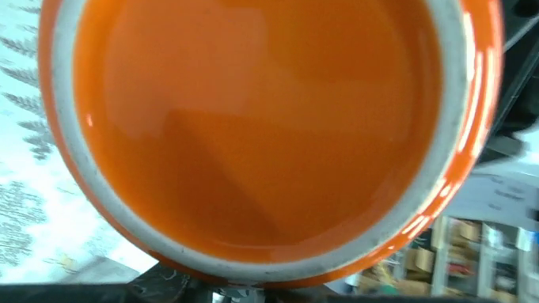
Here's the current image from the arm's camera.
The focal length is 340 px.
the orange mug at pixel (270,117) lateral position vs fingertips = 1.0 cm to the right.
